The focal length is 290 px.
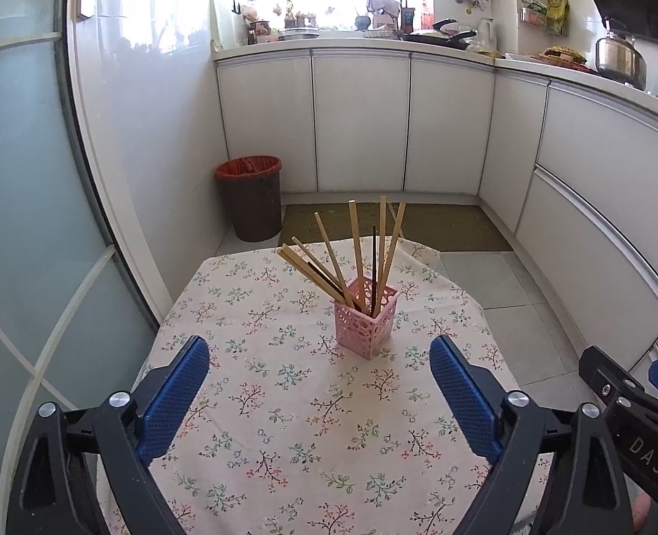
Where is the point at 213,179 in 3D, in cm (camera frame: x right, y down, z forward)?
(-46.4, -35.2, 107.6)

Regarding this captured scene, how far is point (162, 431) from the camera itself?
67 millimetres

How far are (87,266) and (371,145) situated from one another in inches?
45.48

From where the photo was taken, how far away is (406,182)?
51.77 inches

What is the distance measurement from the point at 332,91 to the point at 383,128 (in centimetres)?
26.9

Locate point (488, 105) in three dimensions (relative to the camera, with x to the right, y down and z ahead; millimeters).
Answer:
(727, -724, 1029)

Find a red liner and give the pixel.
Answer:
[252,166]

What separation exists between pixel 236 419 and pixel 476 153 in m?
1.391

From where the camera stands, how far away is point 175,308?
0.537 meters

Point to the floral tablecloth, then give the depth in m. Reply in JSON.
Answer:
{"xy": [302, 425], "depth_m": 0.364}

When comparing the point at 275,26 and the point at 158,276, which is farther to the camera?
the point at 275,26

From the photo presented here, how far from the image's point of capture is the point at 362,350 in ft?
1.464

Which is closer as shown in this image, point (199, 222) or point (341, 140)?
point (199, 222)

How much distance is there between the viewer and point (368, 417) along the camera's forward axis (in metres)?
0.372

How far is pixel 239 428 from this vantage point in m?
0.356

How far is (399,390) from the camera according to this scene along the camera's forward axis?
402 millimetres

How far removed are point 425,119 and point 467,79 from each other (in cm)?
28.3

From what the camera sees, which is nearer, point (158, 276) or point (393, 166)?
point (158, 276)

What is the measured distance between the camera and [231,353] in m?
0.460

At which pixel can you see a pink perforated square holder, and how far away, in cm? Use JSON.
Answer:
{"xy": [365, 322], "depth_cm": 39.9}

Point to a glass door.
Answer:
(13,235)
